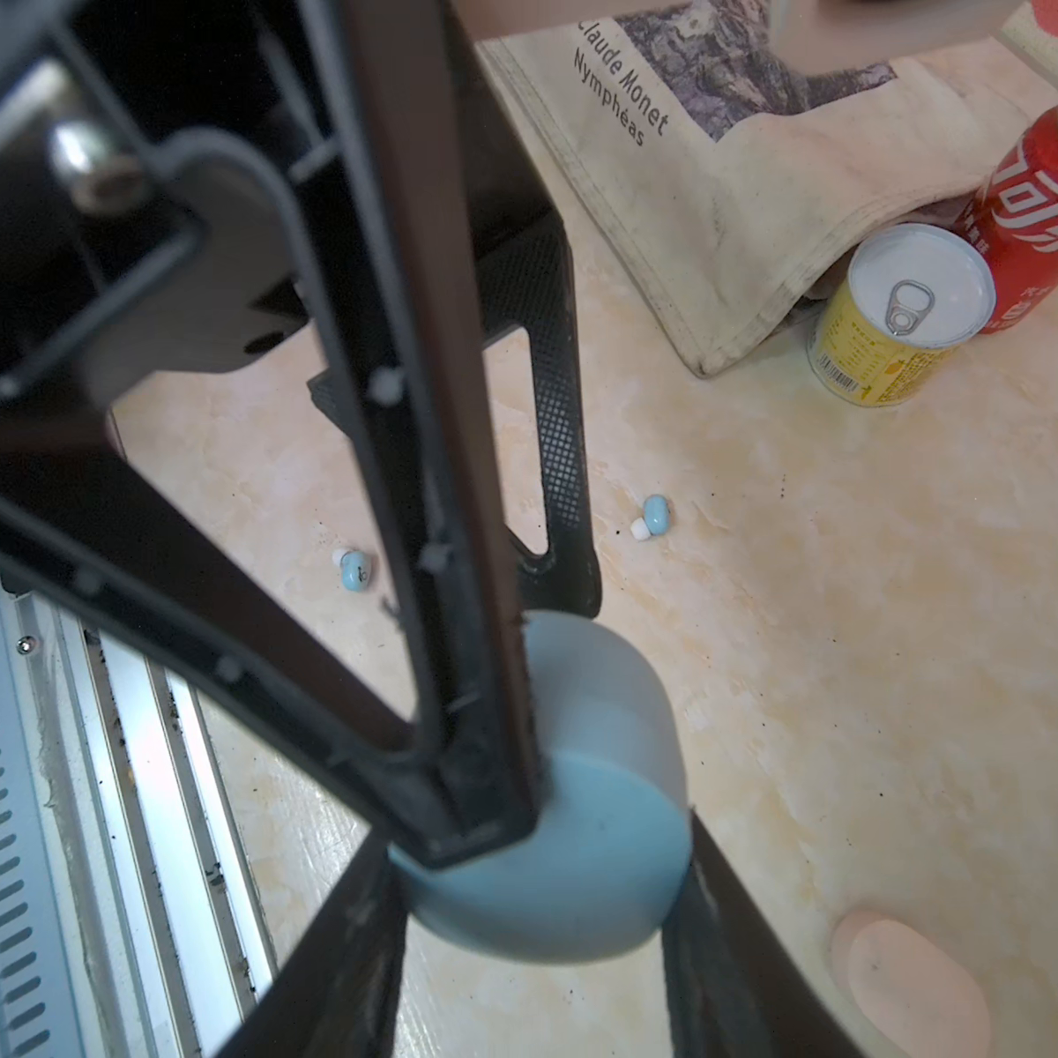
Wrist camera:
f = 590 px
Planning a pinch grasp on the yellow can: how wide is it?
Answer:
2.6 in.
